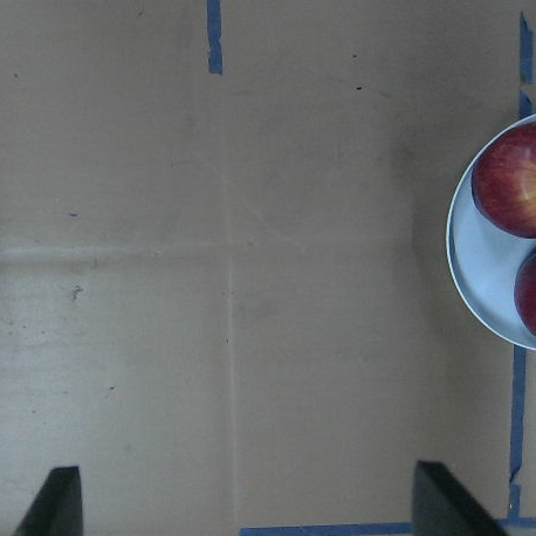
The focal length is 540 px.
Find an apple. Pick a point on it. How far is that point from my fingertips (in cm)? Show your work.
Where the fingertips would meet: at (245, 480), depth ≈ 16.0 cm
Apple: at (524, 172), depth ≈ 35.3 cm
Forward = object depth - fingertip depth = 35.3 - 16.0 = 19.3 cm
Right of the fingertips ≈ 19.6 cm
Down from the fingertips ≈ -12.9 cm
Straight-line distance = sqrt(forward^2 + right^2 + down^2) = sqrt(19.3^2 + 19.6^2 + (-12.9)^2) = 30.4 cm
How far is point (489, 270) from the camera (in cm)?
42.0
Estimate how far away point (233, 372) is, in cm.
43.6
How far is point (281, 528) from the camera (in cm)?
45.0
